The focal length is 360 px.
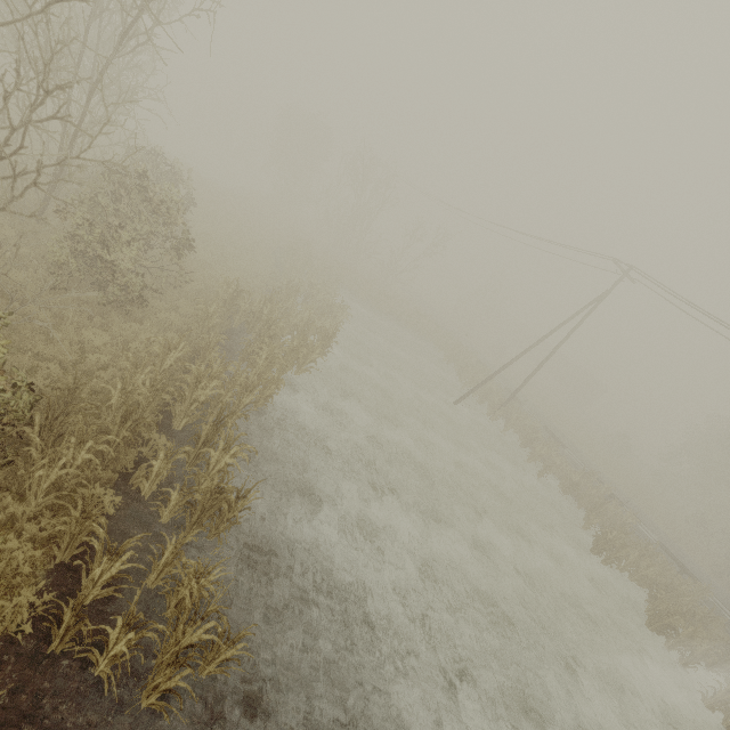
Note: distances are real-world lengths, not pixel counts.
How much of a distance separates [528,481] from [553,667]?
37.1 ft

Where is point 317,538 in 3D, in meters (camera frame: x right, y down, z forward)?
(-1.16, 4.26, 8.94)

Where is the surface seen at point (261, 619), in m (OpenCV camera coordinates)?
(-1.90, 4.68, 6.71)

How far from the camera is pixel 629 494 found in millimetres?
31094

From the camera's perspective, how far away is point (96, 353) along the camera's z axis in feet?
30.4

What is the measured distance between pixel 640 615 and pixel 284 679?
1746 centimetres

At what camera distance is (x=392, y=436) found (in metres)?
15.6

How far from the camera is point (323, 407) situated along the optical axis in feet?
46.1

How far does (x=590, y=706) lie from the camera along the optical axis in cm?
998

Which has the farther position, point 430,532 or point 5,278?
point 430,532

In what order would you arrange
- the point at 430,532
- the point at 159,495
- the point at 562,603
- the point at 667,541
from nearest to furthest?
the point at 159,495, the point at 430,532, the point at 562,603, the point at 667,541

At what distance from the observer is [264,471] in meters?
9.61

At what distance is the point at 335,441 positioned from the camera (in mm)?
12727

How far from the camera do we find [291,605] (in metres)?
7.26

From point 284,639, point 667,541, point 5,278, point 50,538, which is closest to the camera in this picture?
point 50,538

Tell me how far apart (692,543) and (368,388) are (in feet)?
103

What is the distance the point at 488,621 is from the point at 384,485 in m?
4.71

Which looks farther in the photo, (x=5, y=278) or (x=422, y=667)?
(x=5, y=278)

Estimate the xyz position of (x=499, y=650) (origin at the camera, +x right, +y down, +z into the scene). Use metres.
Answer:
(3.53, 7.52, 9.61)

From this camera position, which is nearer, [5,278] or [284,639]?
[284,639]
